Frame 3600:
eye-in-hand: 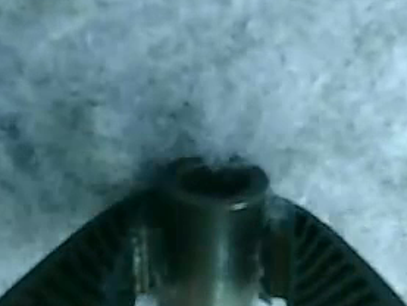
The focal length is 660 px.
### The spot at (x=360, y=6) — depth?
10.4 cm.

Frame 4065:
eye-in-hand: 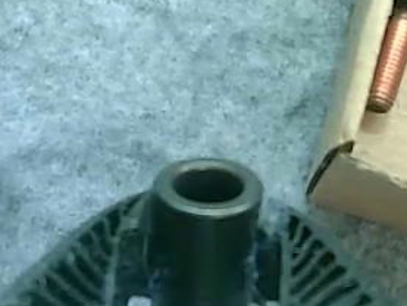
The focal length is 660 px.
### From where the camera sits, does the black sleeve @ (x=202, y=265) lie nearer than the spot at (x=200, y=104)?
Yes.

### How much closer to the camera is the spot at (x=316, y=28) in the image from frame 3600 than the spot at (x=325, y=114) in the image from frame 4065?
8.5 cm.

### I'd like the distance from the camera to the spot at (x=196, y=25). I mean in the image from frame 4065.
20.0 cm.

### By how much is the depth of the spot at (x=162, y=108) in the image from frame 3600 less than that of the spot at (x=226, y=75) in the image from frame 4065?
8.5 cm.

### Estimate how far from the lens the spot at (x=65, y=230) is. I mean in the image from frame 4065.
18.2 cm.

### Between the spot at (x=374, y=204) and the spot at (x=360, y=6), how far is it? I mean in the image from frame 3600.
3.8 cm.

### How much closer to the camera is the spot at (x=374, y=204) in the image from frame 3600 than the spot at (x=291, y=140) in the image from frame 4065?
6.8 cm.

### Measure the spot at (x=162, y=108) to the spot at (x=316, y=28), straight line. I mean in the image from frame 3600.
2.9 cm.

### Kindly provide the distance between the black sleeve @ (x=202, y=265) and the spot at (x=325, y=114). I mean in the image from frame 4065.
8.9 cm.

